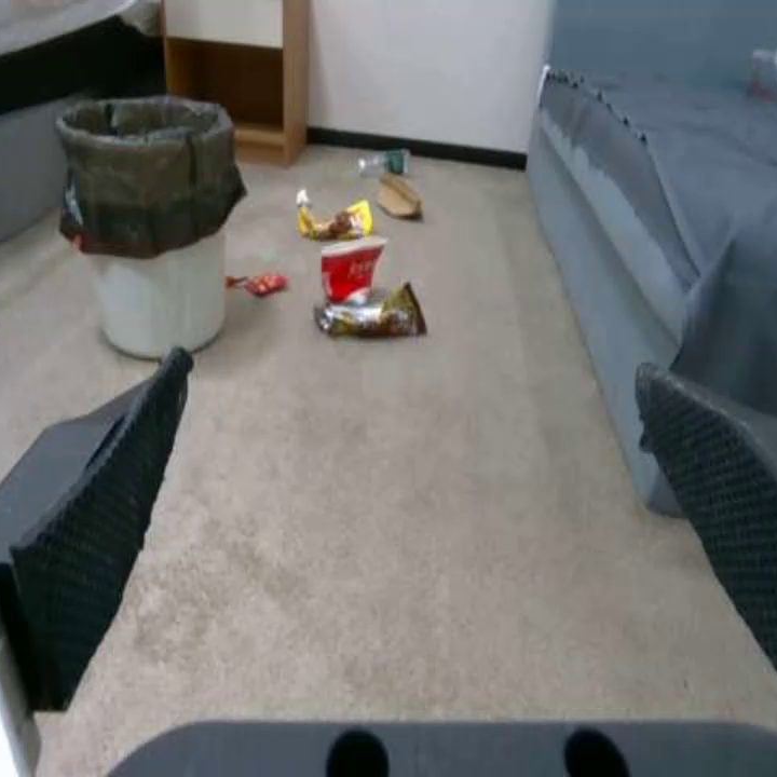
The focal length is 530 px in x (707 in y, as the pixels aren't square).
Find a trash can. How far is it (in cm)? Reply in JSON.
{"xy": [155, 187], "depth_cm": 72.3}
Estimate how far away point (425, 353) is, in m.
0.92
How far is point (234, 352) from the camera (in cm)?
88.1
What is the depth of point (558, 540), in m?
0.61
